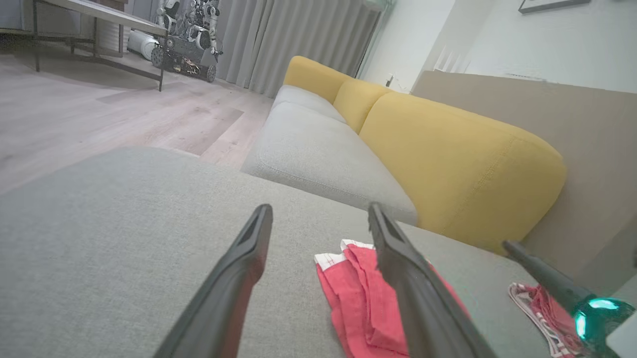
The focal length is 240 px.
**For the surface at (181, 168) and the surface at (459, 252), whose distance to the camera is larger? Reply in plain English.**
It would be the surface at (459, 252).

**is the surface at (361, 281) further away than 450 millimeters from cam**
no

**distance from camera to the surface at (400, 280) in millimetres? Reply in plain English.**
Approximately 76 millimeters.

